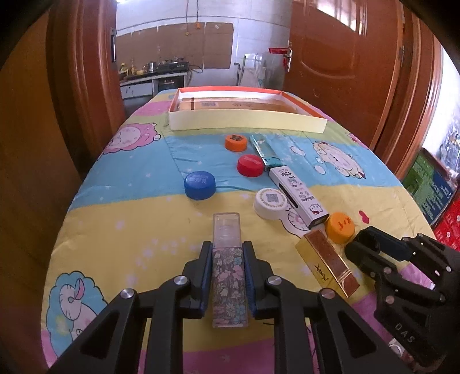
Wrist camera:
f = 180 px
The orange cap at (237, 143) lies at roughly 21.8 centimetres from the camera.
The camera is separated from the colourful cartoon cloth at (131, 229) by 13.1 centimetres.
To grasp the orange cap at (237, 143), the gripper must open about 2.9 centimetres.
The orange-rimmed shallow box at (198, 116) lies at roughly 24.9 centimetres from the camera.
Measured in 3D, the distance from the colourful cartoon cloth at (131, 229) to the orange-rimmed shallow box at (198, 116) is 19.8 centimetres.
